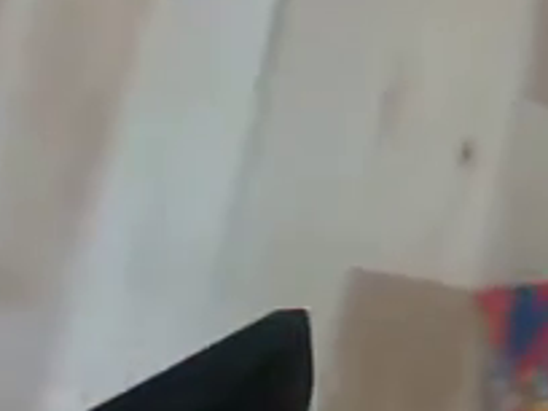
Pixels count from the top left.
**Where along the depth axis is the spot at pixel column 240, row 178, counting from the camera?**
approximately 318 mm

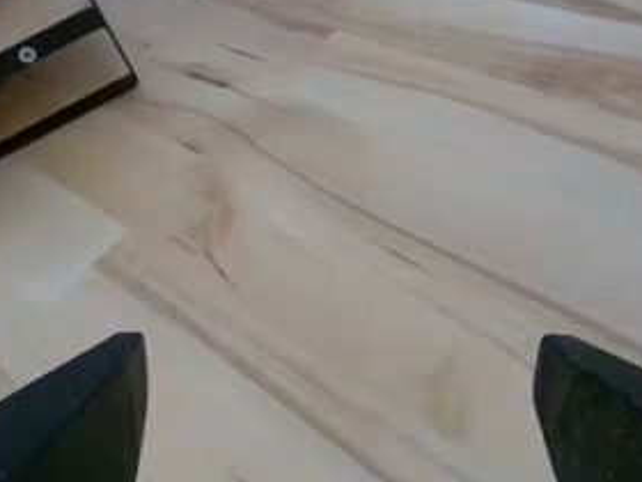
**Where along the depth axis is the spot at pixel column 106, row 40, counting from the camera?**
approximately 376 mm

